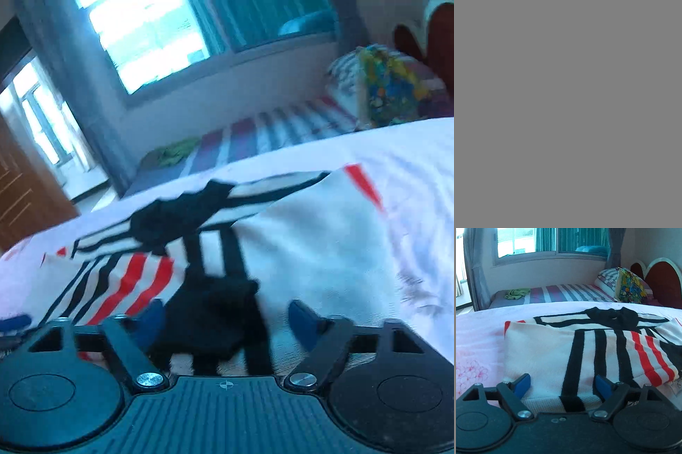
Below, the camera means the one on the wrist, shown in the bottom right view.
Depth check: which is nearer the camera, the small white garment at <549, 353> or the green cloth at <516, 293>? the small white garment
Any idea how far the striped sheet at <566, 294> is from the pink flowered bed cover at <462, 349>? 122.4 centimeters
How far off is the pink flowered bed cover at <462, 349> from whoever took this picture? 17.5 centimeters
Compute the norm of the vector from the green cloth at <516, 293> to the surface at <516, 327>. 124.2 centimeters
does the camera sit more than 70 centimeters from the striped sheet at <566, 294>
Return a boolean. true
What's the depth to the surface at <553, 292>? 130.6 centimeters
